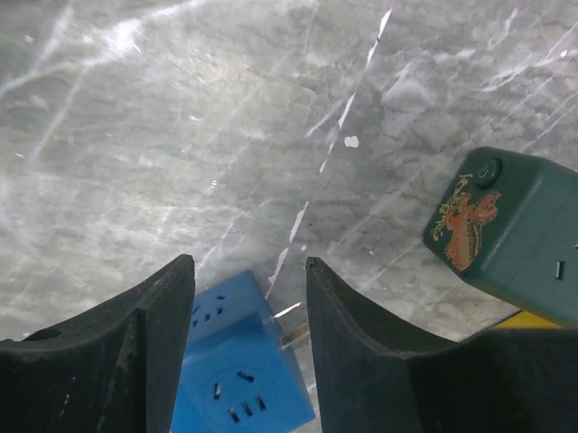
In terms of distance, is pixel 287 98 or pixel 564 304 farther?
pixel 287 98

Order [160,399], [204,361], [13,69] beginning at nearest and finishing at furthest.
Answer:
1. [160,399]
2. [204,361]
3. [13,69]

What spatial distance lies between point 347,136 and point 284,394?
12.4 cm

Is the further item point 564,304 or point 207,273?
point 207,273

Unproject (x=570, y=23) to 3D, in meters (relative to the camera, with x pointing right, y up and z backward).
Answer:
(0.129, 0.089, -0.187)

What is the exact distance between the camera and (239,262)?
214mm

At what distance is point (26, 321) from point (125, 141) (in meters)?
0.13

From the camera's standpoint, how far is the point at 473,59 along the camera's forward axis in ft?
0.62

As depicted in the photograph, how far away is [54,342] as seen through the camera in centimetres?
6.5

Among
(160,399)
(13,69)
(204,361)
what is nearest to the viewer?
(160,399)

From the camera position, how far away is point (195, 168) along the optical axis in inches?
7.84

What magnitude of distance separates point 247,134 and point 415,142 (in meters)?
0.08

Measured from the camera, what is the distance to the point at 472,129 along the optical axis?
7.83 inches

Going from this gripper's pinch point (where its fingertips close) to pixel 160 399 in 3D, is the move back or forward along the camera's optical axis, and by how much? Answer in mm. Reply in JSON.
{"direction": "back", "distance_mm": 49}

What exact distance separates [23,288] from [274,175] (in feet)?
0.52

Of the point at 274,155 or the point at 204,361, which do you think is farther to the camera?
the point at 274,155

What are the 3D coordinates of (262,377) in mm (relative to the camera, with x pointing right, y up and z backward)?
(-12, -68, -166)

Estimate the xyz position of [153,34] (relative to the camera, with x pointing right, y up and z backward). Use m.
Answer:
(-0.065, 0.086, -0.181)

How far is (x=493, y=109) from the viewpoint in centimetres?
19.7

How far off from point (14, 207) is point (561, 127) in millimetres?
285

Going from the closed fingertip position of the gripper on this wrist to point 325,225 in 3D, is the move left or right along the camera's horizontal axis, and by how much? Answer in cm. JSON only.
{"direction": "right", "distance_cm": 3.5}

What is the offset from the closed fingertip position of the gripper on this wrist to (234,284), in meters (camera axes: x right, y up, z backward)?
(-0.013, -0.017, -0.052)

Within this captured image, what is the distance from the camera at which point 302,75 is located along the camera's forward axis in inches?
7.43

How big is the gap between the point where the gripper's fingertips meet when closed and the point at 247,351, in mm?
41

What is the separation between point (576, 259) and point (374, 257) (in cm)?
8.8

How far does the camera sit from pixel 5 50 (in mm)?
180

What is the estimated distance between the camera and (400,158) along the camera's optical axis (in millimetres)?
202
